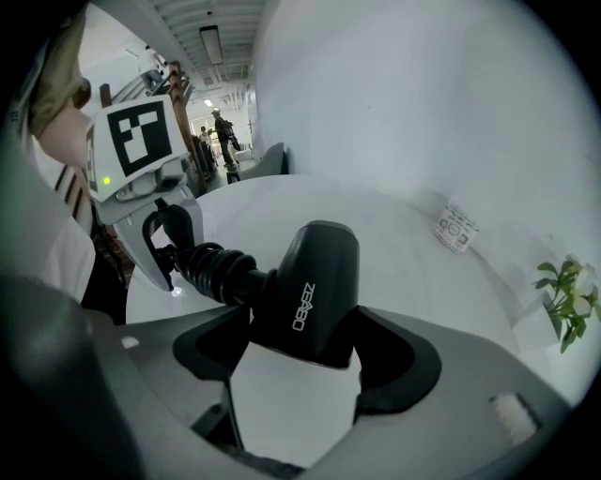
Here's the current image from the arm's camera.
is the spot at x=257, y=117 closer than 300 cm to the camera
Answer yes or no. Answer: yes
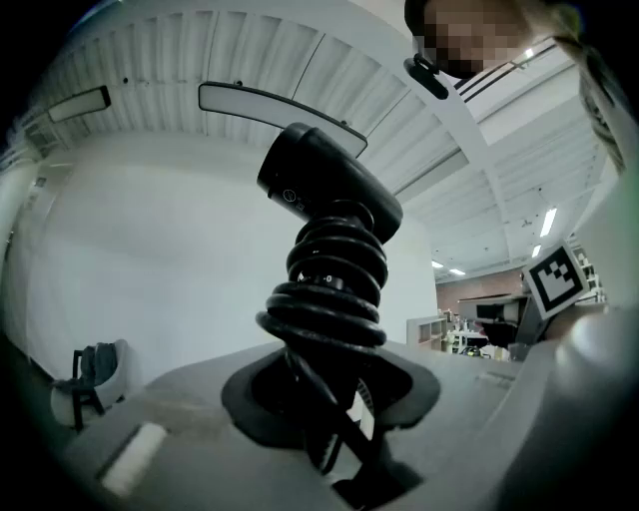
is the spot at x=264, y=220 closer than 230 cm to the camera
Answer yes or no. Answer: yes
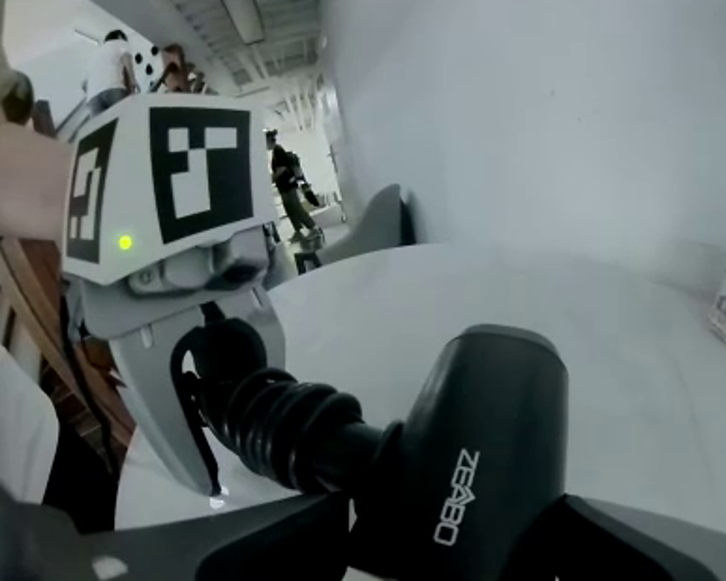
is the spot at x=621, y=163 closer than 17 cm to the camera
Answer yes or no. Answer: no
